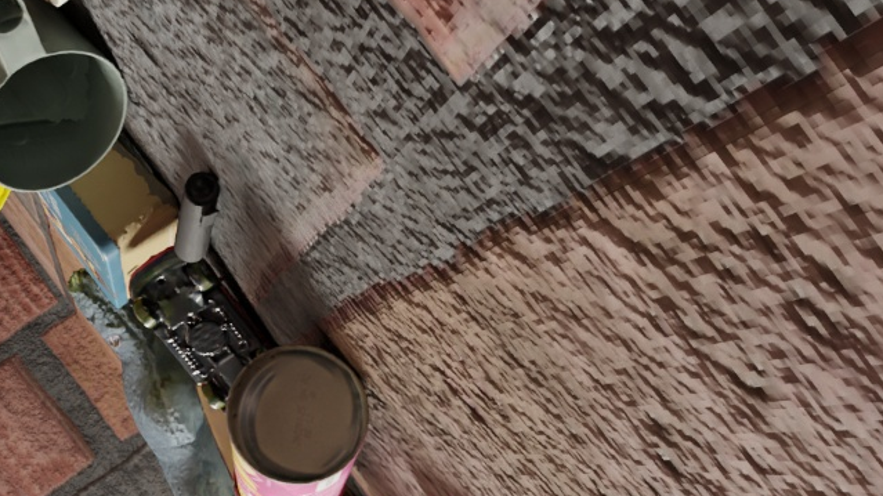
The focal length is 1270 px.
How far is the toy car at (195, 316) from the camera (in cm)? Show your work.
Edge pixels: (146, 263), (245, 367)
True span ~ 8.7 cm
Span in the image = sqrt((245 - 146)**2 + (367 - 263)**2) = 144 px
Distance = focal length * true span / span in the image = 1270 * 8.7 / 144 = 76.7 cm
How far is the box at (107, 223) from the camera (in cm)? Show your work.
Edge pixels: (37, 194), (128, 299)
True span ~ 8.8 cm
Span in the image = sqrt((128 - 37)**2 + (299 - 194)**2) = 139 px
Distance = focal length * true span / span in the image = 1270 * 8.8 / 139 = 80.4 cm
